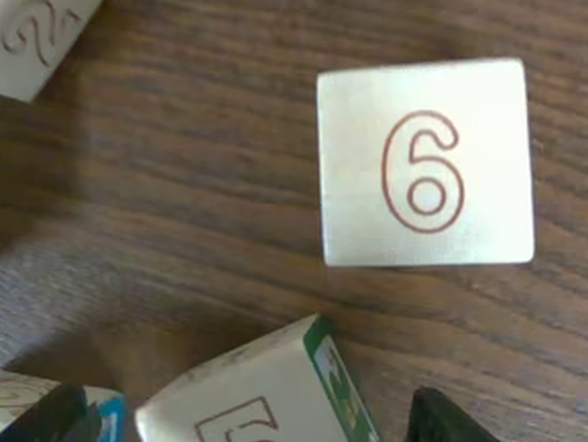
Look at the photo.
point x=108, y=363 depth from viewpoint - 139 mm
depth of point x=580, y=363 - 126 mm
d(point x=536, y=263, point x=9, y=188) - 110 mm
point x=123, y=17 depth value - 138 mm
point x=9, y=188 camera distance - 142 mm
